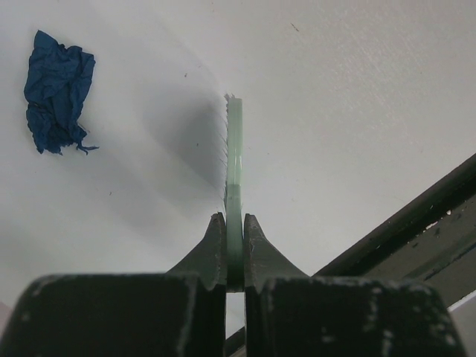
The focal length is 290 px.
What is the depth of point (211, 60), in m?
0.290
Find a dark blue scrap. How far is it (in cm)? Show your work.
Pixel: (60, 72)
Endpoints: (58, 44), (61, 147)
Span in pixels = sqrt((61 - 58)^2 + (147 - 44)^2) = 103 px
Actual span: about 10.0 cm
Depth = focal length * actual span / span in pixels = 290 * 10.0 / 103 = 28.2 cm
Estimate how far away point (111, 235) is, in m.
0.341
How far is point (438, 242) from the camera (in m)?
0.356
